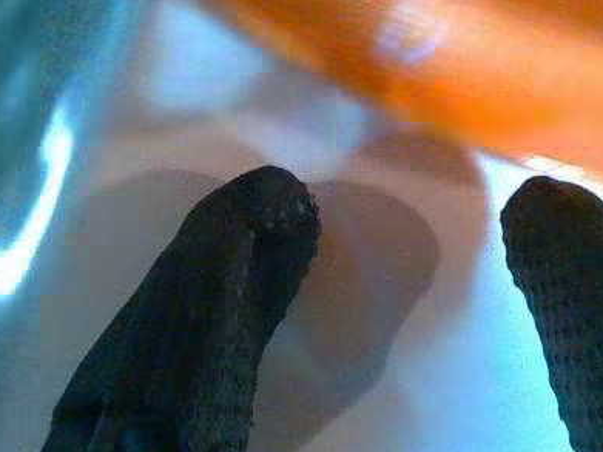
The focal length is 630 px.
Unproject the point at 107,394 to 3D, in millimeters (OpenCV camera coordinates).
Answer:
(-19, 16, 63)

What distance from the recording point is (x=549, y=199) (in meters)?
0.087

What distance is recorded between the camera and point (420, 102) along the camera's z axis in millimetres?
109

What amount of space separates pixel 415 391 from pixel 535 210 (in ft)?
0.115

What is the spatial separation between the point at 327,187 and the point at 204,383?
0.167 ft

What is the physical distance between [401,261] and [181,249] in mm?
43

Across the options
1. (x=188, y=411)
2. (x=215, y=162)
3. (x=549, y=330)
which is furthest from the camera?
(x=215, y=162)

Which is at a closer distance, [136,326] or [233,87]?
[136,326]

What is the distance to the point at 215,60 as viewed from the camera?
10.9 cm

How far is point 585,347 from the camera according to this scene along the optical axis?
0.074 m

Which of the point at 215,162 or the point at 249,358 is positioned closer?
the point at 249,358

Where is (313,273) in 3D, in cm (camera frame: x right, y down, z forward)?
(0.2, 0.8, 10.6)

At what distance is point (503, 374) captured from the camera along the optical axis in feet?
0.338

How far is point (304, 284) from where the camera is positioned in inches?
4.14

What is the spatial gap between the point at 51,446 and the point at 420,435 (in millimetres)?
57

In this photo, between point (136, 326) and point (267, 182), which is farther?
point (267, 182)

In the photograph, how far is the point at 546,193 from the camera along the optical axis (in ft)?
0.291

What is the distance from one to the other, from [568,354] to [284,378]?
43mm

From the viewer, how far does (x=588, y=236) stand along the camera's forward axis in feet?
0.253

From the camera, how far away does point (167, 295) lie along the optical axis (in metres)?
0.071

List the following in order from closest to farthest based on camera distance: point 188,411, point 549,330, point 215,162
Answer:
1. point 188,411
2. point 549,330
3. point 215,162

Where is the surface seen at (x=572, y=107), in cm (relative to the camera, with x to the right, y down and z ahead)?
(4.6, -2.0, 10.2)

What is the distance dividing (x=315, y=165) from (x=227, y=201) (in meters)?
0.025
